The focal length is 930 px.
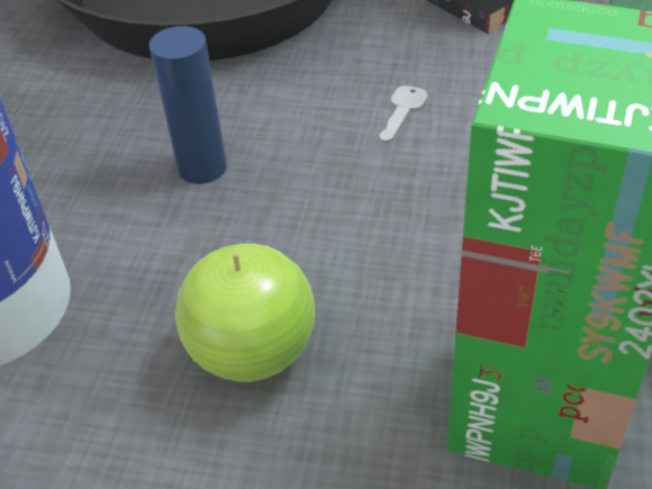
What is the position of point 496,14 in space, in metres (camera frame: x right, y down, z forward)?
(0.116, -0.157, 0.627)

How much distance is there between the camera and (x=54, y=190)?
21.59 inches

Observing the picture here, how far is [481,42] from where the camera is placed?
62.9 centimetres

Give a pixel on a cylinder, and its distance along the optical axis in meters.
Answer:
(189, 103), 0.503 meters

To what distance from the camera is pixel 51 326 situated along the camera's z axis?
0.473 m

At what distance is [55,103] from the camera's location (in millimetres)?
606

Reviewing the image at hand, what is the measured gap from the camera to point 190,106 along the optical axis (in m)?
0.504

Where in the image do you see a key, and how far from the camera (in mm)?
[403,106], 580 mm

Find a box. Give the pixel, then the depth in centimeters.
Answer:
[576,227], 29.4 centimeters

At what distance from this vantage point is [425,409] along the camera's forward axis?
43.0cm

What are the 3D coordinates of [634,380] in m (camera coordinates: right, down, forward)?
(0.113, 0.050, 0.338)

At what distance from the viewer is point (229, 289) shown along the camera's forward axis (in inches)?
16.15

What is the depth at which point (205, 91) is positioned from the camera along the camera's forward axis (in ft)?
1.652

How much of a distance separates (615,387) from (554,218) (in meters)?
0.087
